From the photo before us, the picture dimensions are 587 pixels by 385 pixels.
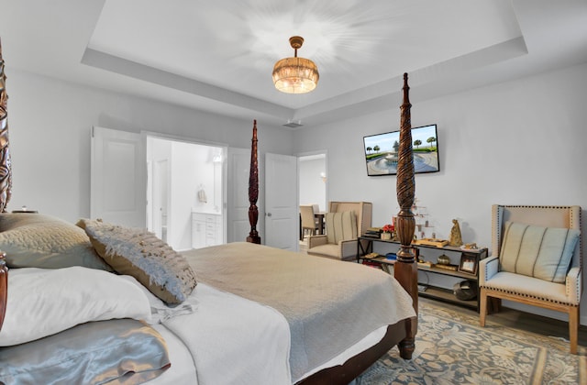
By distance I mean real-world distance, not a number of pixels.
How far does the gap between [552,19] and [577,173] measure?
63.7 inches

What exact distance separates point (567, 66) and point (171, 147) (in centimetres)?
637

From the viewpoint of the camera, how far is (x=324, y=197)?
9.71m

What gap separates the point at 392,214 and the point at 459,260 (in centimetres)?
108

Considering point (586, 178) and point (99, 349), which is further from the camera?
point (586, 178)

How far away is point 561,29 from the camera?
2.33 metres

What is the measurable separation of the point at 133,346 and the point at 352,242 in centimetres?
366

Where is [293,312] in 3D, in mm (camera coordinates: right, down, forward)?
(2, 562, 1388)

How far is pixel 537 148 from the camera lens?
125 inches

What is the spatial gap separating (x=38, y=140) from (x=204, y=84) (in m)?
1.92

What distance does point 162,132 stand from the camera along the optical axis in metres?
4.17

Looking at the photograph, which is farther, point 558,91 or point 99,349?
point 558,91

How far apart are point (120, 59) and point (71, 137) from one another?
1.08 meters

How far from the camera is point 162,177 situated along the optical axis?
6.83 metres

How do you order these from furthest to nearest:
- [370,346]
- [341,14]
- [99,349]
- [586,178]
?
[586,178], [341,14], [370,346], [99,349]

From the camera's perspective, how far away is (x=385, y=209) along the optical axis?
4.48m

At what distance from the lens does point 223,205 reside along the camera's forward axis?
486 cm

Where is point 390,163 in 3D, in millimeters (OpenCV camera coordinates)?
(1429, -427, 4363)

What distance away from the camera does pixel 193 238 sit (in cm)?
655

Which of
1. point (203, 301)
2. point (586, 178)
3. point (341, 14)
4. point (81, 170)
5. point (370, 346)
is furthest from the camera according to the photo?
point (81, 170)

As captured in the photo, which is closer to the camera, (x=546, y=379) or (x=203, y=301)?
(x=203, y=301)

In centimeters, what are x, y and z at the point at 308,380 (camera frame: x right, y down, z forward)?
(7, 90, 141)

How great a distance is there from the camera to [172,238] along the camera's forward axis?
6.44 m
